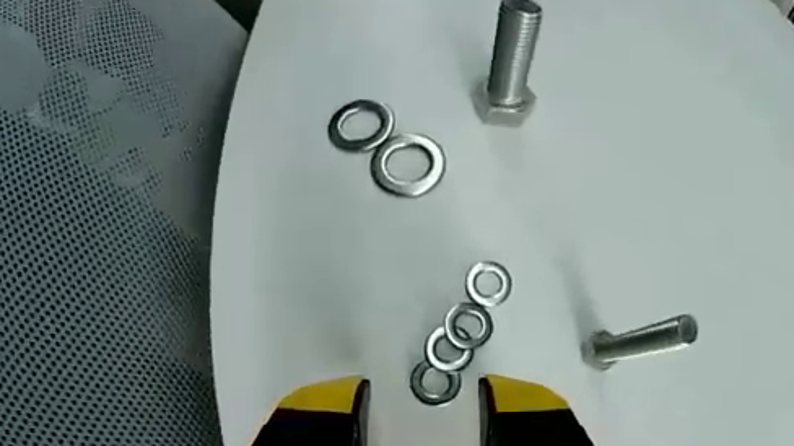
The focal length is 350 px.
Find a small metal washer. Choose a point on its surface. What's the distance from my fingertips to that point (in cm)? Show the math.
Where the fingertips would meet: at (436, 369), depth ≈ 12.8 cm
Small metal washer: at (482, 269), depth ≈ 14.5 cm
Ahead = object depth − fingertip depth = 14.5 − 12.8 = 1.7 cm
Right of the fingertips ≈ 2.1 cm
Down from the fingertips ≈ -3.8 cm
Total distance = √(ahead² + right² + down²) = √(1.7² + 2.1² + (-3.8)²) = 4.7 cm
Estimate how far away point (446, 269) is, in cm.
14.6
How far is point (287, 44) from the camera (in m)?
0.22
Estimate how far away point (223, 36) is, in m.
0.22
